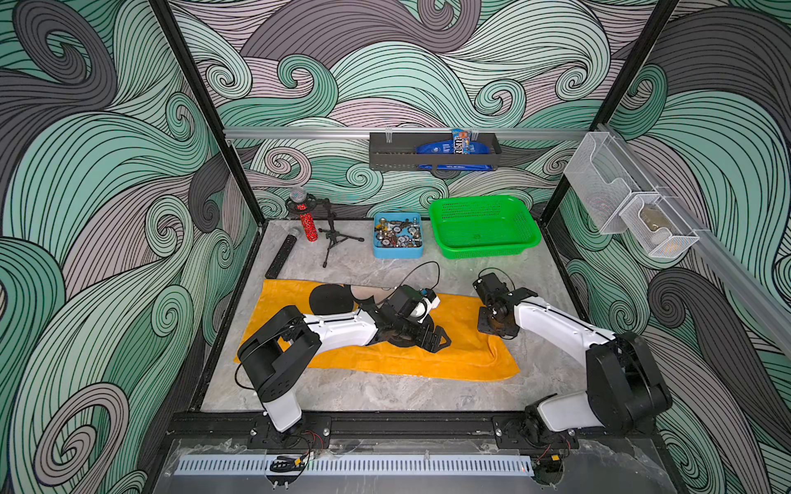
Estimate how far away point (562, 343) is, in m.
0.53
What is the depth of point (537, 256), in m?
1.12
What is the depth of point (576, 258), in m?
1.08
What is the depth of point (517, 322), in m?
0.62
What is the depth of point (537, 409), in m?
0.65
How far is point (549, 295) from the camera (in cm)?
101.2
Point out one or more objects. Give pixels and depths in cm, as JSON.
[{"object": "blue tray of small parts", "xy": [399, 235], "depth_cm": 117.4}, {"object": "black mini tripod", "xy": [333, 236], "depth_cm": 109.3}, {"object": "green plastic basket", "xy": [501, 227], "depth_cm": 120.5}, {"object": "black base frame rail", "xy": [508, 427], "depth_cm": 73.6}]
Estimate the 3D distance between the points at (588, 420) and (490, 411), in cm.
31.7
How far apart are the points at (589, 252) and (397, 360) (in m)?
0.74
